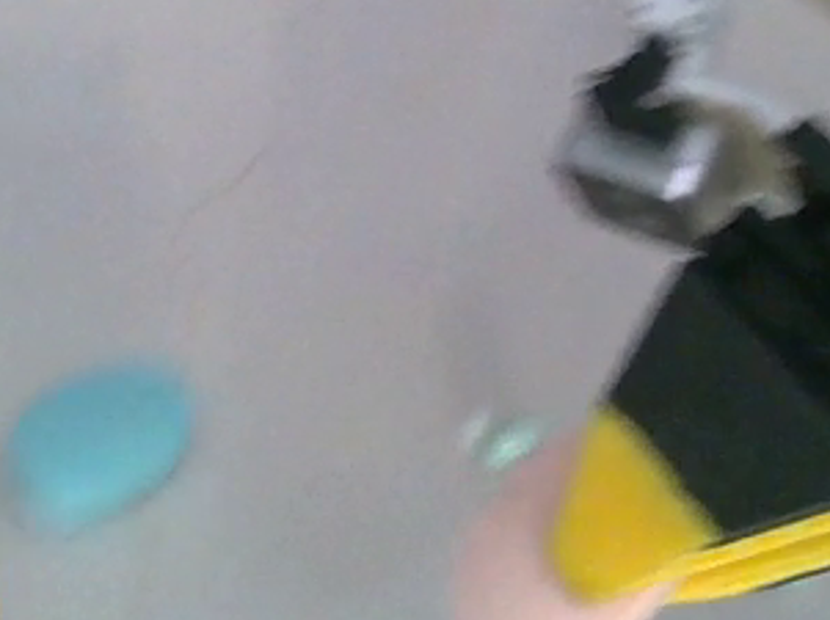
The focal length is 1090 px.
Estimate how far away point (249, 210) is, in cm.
46.9
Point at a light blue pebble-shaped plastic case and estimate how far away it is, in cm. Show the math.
Pixel: (97, 439)
Opposite edges: (10, 476), (189, 412)
Size in pixels = √((189 − 10)² + (476 − 412)²) = 190 px
Physical size ≈ 5.8 cm
Depth = focal length × physical size ÷ size in pixels = 1090 × 5.8 ÷ 190 = 33.3 cm
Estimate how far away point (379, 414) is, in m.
0.406
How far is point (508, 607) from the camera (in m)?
0.228
